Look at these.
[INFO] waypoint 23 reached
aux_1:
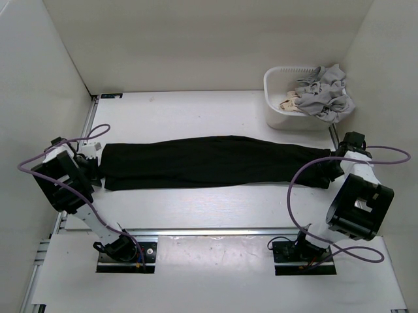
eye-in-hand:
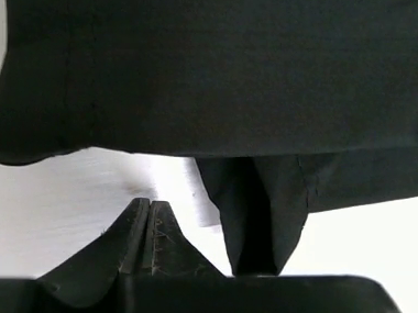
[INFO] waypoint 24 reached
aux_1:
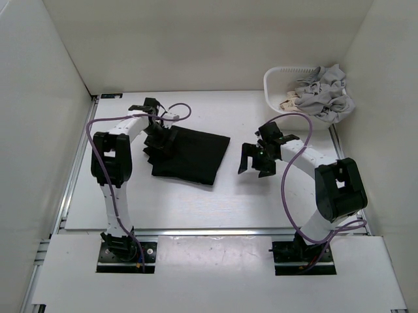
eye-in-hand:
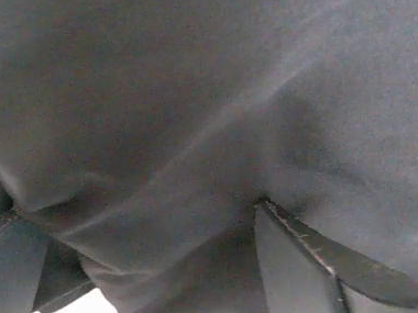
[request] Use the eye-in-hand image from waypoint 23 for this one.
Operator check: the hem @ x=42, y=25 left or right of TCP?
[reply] left
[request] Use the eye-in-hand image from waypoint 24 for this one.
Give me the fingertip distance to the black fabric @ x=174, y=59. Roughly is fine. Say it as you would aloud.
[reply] six centimetres
